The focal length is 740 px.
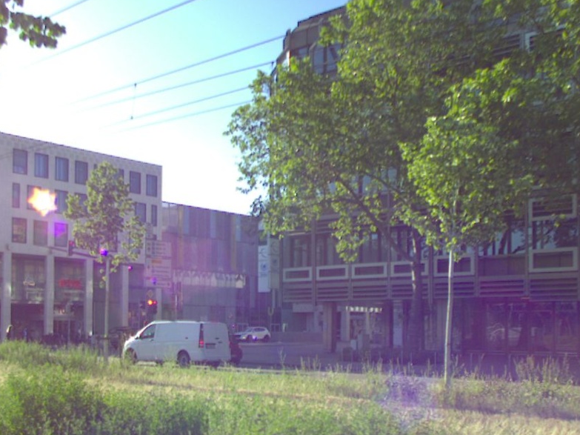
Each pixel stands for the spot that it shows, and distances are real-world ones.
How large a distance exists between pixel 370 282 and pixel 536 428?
3356 cm

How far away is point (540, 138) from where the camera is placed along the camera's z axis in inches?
1059

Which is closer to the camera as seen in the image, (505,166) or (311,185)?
(505,166)

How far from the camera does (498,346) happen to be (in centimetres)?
4757

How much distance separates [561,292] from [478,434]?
30743 mm

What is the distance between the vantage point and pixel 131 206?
70.7 feet

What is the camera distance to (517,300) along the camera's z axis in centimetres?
3818

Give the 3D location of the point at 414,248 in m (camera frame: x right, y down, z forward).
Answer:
(7.27, 1.86, 45.11)

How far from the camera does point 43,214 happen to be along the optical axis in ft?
251

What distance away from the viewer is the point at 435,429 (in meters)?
8.66

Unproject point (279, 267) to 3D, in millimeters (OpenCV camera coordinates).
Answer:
(-739, 3045, 46584)

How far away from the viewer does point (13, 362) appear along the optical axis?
1959 centimetres

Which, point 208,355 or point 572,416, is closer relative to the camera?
point 572,416

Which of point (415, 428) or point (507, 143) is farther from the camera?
point (507, 143)

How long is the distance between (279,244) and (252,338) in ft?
102

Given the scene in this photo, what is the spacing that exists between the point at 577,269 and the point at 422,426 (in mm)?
30454

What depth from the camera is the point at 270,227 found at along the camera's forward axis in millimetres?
40109

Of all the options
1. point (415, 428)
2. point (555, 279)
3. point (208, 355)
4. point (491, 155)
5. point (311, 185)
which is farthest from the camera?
point (555, 279)

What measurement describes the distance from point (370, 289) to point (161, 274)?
12.2m

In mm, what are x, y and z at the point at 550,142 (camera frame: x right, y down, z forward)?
(8546, -2316, 26213)

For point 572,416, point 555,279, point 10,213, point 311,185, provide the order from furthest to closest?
point 10,213 > point 555,279 > point 311,185 > point 572,416

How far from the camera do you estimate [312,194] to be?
35180 millimetres

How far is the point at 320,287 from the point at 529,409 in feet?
112
